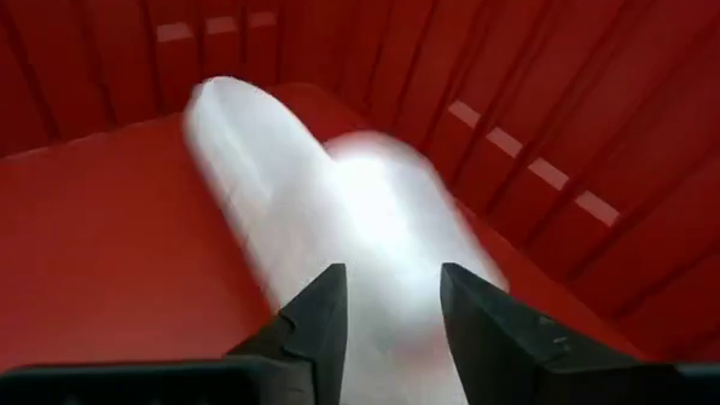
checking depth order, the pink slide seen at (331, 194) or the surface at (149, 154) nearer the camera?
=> The pink slide seen at (331, 194)
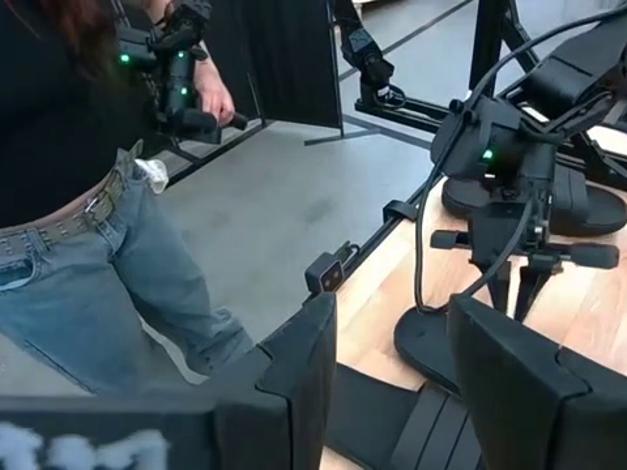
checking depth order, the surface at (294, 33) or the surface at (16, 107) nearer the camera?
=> The surface at (16, 107)
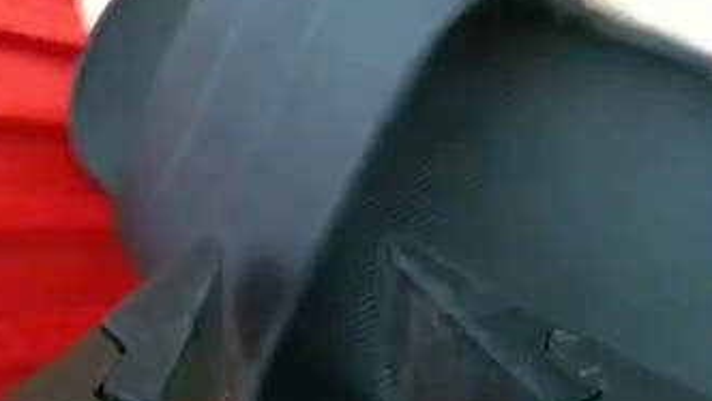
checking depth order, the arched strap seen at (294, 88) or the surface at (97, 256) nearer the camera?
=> The arched strap seen at (294, 88)
